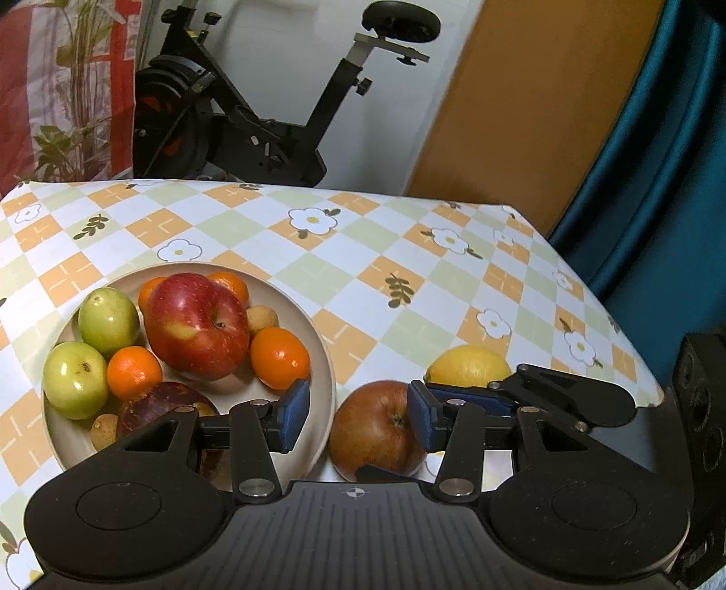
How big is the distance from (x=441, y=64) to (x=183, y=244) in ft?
3.465

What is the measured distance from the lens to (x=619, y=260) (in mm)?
500

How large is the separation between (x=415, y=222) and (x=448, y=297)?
5.53 inches

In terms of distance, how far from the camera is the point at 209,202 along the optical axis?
0.350 m

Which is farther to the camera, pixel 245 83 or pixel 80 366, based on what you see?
pixel 245 83

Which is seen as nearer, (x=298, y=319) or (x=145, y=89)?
(x=298, y=319)

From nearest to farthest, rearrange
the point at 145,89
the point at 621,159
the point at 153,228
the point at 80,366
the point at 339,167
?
the point at 80,366 < the point at 153,228 < the point at 621,159 < the point at 145,89 < the point at 339,167

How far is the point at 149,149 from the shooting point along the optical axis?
91.5 centimetres

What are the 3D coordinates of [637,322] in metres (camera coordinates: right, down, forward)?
(0.472, 0.025, 0.426)

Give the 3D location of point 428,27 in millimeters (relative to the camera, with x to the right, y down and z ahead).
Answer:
(168, -653, 581)

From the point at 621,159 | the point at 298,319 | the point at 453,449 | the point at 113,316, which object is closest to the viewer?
the point at 453,449

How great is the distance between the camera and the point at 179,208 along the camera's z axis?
0.327m

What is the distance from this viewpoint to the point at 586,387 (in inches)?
6.33

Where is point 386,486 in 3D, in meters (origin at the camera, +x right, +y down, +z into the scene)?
(0.006, 0.037, 0.063)

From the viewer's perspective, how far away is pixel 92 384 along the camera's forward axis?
0.471ft

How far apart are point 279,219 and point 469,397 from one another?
0.907ft

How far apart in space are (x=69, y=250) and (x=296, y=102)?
1.053 metres

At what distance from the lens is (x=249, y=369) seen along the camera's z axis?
0.720 ft

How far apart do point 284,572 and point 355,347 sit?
226 millimetres

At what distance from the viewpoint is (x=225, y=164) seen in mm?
991

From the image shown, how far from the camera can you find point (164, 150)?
3.032 ft

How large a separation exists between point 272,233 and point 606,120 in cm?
61.7
